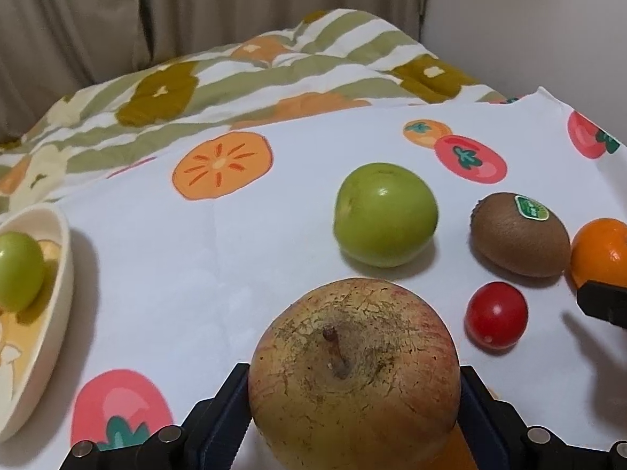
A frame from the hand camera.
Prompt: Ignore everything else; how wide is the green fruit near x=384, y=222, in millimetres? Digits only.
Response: 50

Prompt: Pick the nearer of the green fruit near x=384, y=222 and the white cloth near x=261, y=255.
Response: green fruit

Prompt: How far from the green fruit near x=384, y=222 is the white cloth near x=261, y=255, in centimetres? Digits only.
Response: 7.4

